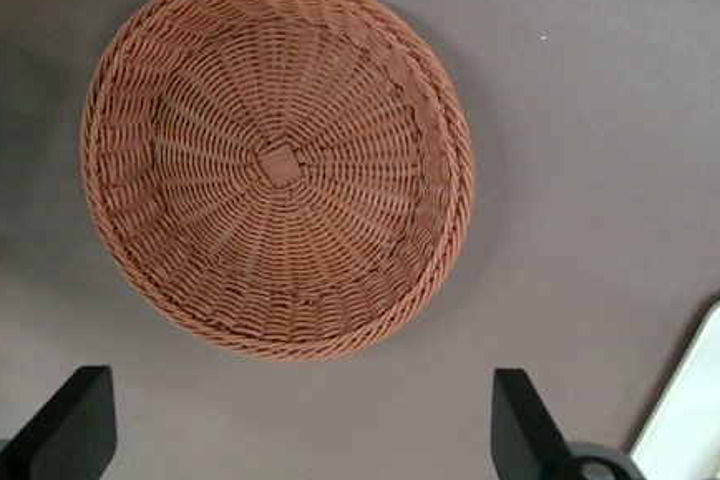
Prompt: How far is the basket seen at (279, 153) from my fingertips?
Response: ~343 millimeters

